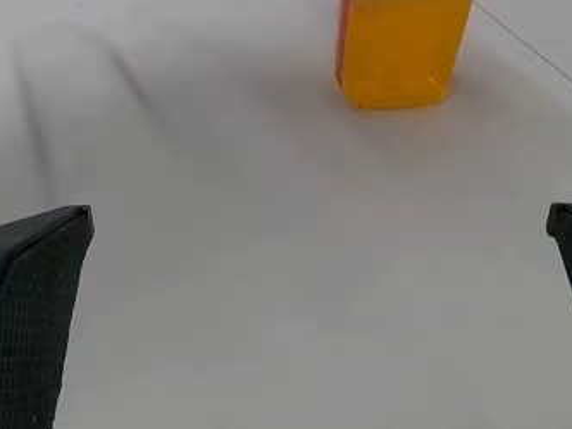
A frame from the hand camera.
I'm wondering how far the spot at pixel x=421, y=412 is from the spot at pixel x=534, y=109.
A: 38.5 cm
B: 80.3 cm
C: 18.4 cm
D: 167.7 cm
C

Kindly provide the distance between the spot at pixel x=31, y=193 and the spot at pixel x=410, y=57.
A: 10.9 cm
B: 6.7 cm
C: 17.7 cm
C

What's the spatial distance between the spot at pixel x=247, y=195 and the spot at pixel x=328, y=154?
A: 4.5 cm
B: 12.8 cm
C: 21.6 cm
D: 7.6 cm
A

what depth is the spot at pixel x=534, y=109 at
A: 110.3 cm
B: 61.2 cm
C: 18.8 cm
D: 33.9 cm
D

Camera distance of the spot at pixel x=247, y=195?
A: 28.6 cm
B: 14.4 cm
A

